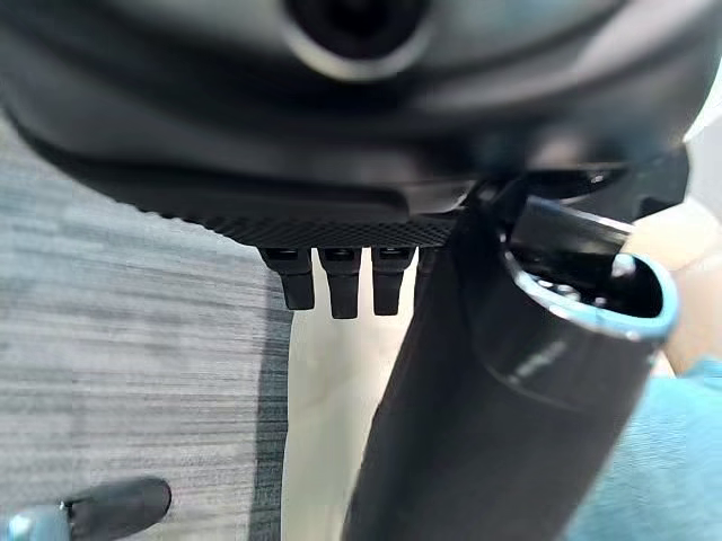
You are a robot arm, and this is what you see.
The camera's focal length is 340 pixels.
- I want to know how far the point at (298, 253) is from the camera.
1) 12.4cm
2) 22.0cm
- 1
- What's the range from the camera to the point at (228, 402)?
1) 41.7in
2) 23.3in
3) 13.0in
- 2
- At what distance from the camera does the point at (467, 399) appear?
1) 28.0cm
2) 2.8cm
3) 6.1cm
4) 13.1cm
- 3
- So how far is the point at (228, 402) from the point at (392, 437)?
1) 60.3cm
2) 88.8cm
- 1
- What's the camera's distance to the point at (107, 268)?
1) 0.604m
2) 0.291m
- 1
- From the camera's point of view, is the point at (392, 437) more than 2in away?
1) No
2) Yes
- 2
